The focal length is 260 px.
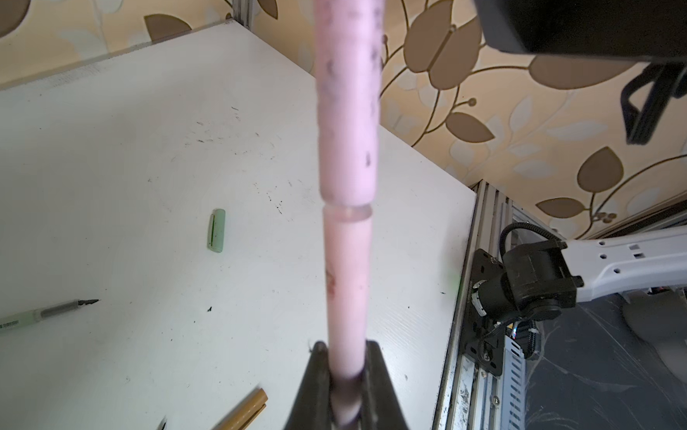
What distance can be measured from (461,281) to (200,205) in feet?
1.42

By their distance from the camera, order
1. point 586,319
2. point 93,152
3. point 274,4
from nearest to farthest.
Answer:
point 93,152 → point 586,319 → point 274,4

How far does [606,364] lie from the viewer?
464mm

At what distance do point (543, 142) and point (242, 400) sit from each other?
664 millimetres

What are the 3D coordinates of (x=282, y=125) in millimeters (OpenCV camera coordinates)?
(-117, -160, 494)

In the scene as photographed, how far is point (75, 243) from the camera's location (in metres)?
0.29

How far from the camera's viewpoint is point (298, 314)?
0.34m

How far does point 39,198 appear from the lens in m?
0.30

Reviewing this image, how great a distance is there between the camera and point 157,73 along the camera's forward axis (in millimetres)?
452

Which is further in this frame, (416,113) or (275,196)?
(416,113)

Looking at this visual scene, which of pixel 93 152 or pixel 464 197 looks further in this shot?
pixel 464 197

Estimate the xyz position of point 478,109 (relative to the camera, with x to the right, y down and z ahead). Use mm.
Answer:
(291, -213, 550)

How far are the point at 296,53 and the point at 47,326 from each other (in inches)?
25.97

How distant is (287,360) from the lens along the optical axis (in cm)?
30.5

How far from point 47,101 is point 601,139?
2.994ft

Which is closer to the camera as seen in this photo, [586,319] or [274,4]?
[586,319]

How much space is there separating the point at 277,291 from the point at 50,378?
8.20 inches

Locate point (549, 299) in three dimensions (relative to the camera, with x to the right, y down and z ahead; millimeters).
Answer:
(268, 102, 336)

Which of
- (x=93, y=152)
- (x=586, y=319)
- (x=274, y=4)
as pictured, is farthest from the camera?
(x=274, y=4)

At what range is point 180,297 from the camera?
11.83 inches

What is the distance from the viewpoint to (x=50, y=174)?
0.32m

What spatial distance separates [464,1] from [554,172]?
14.90 inches

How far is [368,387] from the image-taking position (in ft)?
0.24
